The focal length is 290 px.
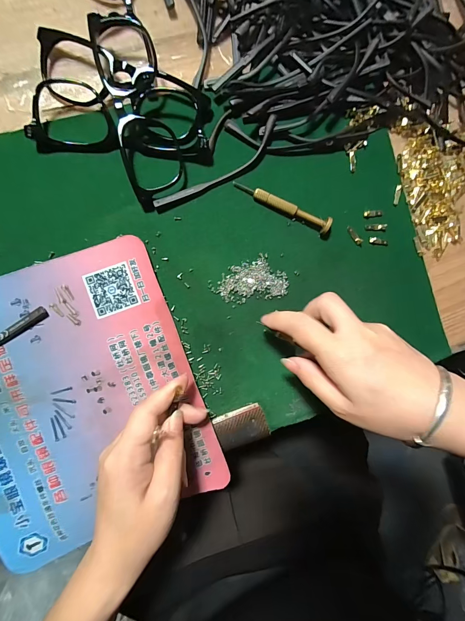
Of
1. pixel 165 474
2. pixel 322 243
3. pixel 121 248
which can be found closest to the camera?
pixel 165 474

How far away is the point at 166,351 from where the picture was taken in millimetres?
257

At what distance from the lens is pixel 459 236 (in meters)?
0.292

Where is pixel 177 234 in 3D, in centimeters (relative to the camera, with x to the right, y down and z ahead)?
(-4.9, -6.7, 25.8)

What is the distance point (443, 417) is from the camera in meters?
0.169

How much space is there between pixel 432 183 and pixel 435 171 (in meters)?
0.012

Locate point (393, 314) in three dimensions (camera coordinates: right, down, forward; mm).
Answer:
(162, 4, 292)

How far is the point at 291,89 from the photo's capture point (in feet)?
0.846

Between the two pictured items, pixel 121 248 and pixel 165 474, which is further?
pixel 121 248

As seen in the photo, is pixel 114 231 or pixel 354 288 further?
pixel 354 288

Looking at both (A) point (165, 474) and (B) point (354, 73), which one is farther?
(B) point (354, 73)

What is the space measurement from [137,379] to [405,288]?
272 millimetres

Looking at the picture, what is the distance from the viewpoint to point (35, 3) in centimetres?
24.0

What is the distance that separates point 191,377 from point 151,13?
0.318 metres

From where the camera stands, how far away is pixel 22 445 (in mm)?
242

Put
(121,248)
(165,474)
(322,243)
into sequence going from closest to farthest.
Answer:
(165,474) < (121,248) < (322,243)

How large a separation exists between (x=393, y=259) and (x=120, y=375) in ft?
0.916

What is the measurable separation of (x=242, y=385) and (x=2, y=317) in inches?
8.29

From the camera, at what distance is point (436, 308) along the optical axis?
0.957 ft

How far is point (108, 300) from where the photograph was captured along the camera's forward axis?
9.76 inches

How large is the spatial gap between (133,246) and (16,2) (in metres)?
0.218

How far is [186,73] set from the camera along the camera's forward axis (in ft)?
0.844

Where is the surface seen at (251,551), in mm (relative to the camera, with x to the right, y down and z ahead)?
(19, 241, 292)
